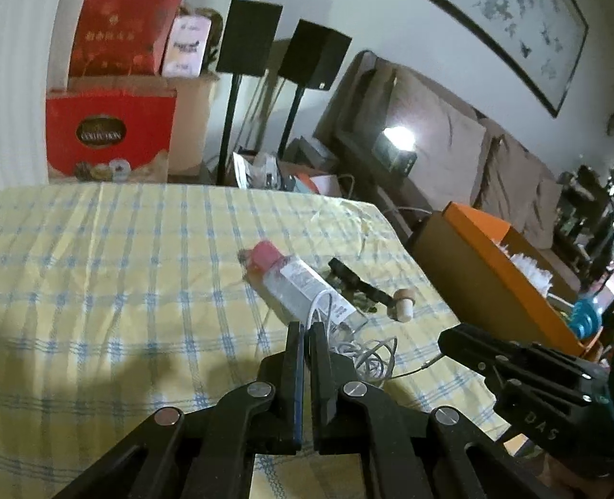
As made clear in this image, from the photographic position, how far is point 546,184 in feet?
4.513

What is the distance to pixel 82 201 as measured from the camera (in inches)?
10.65

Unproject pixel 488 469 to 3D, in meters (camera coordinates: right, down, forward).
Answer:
(0.043, 0.051, 0.045)

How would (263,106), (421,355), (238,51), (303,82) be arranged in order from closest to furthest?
(421,355)
(238,51)
(303,82)
(263,106)

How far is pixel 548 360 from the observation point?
0.446 feet

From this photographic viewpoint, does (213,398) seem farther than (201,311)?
No

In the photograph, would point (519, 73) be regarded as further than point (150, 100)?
Yes

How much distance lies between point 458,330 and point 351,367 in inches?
4.45

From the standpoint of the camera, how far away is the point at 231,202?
0.364 metres

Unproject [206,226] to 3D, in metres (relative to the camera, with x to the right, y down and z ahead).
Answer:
(-0.110, -0.025, 0.313)

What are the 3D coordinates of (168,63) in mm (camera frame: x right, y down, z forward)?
(-326, -443, 544)

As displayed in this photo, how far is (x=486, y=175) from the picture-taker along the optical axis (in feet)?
4.028

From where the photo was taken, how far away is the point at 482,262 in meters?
0.339

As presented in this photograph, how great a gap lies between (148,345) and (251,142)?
1.060 meters

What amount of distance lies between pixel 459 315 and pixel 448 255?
0.287 feet

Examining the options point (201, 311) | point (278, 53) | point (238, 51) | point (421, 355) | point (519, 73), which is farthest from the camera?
point (519, 73)

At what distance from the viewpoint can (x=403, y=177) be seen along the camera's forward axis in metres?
0.749

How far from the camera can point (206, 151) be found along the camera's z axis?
99.7 cm

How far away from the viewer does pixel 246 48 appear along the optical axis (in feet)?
2.065

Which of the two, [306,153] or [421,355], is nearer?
[421,355]

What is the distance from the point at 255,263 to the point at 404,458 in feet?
0.775

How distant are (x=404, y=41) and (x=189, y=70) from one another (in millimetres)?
910

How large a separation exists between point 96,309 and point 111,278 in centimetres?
3.5
